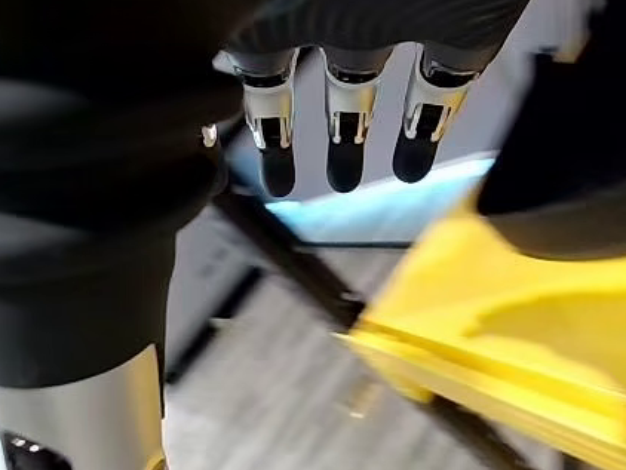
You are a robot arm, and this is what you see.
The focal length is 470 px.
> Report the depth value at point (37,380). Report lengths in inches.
About 2.5 in.
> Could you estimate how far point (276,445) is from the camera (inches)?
It's about 44.4 in away.
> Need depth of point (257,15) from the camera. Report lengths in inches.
The depth is 2.8 in.
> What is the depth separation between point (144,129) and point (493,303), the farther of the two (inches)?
8.5 in, approximately.
